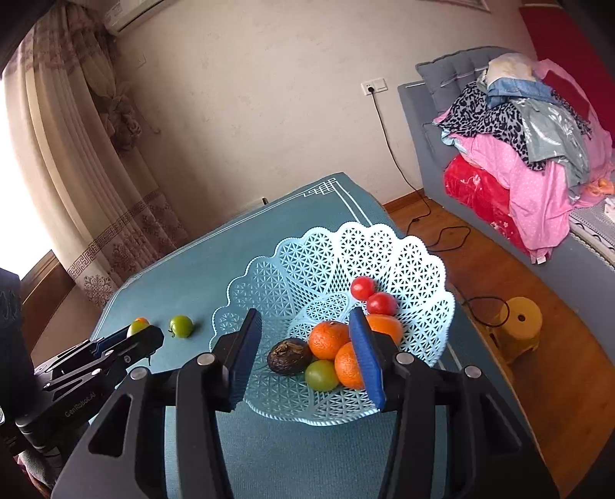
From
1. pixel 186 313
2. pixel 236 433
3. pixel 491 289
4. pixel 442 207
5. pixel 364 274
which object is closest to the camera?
pixel 236 433

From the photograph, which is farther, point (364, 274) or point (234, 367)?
point (364, 274)

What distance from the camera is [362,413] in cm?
11.3

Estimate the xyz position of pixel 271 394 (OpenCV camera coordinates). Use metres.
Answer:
(-0.027, 0.111, 0.161)

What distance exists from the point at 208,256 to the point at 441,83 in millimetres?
1590

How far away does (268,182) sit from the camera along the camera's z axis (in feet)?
4.80

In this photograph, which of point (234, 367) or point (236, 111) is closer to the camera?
point (234, 367)

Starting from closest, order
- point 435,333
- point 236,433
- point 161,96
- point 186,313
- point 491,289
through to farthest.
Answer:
1. point 435,333
2. point 236,433
3. point 186,313
4. point 491,289
5. point 161,96

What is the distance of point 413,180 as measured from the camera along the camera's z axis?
1.59 metres

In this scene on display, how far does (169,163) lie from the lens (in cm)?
126.7

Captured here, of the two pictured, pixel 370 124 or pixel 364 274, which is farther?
pixel 370 124

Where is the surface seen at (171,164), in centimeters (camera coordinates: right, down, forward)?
(-86.7, -57.5, 127.5)

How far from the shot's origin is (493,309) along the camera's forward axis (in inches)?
30.77

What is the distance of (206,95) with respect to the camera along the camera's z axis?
1104mm

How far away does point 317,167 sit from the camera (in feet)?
4.79

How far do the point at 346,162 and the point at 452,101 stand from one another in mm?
871

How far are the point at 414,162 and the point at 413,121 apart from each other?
0.33m

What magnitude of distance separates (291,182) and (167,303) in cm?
122.6

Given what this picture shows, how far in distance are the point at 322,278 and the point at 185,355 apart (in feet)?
0.72

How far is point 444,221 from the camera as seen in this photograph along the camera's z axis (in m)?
1.36

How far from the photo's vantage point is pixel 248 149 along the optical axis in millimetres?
1334

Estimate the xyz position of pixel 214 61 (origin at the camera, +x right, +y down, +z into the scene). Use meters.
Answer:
(-0.549, -1.161, 0.990)

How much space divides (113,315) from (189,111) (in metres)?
1.25
